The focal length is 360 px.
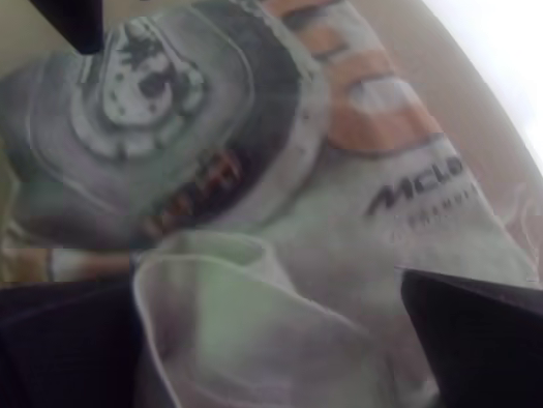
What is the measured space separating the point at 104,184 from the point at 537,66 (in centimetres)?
52.8

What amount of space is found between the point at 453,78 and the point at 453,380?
279 millimetres

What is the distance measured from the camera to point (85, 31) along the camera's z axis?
10.9cm

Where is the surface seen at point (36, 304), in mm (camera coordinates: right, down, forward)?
(-42, 18, 51)

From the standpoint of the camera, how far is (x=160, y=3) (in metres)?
0.220

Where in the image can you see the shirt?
[265,354]

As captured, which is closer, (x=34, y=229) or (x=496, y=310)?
(x=496, y=310)

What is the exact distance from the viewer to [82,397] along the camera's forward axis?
5.7 cm

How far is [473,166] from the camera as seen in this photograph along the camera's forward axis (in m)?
0.240

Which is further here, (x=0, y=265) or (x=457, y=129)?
(x=457, y=129)

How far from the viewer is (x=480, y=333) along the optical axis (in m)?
0.063

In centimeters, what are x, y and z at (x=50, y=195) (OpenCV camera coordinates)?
(-11.0, -0.3, 15.2)

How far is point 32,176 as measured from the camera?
154mm

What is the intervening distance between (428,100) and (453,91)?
3.9 centimetres

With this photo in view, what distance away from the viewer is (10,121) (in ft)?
0.533

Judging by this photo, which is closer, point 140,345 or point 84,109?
point 140,345

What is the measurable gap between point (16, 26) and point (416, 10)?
35.8cm

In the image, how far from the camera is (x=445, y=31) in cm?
29.6
